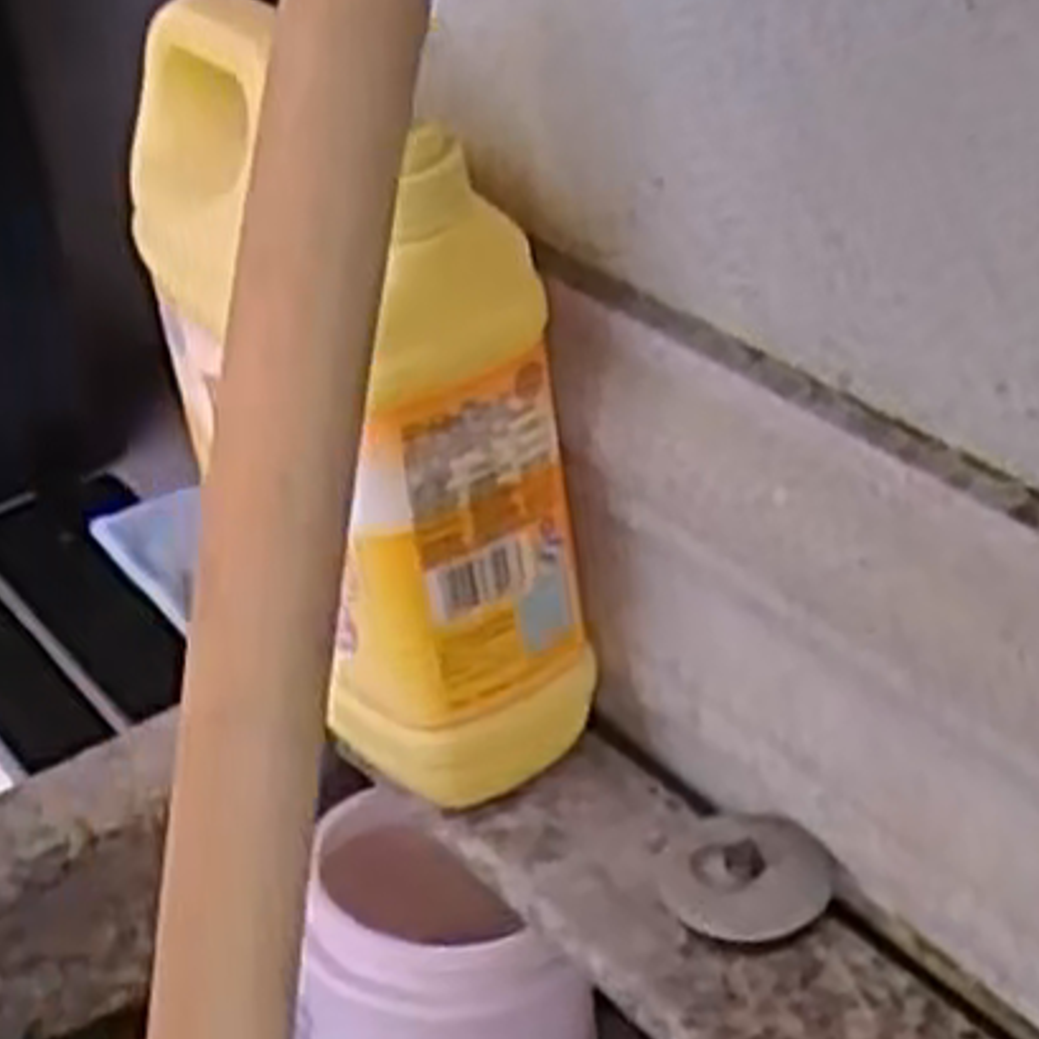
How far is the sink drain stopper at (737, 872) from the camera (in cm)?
53.2
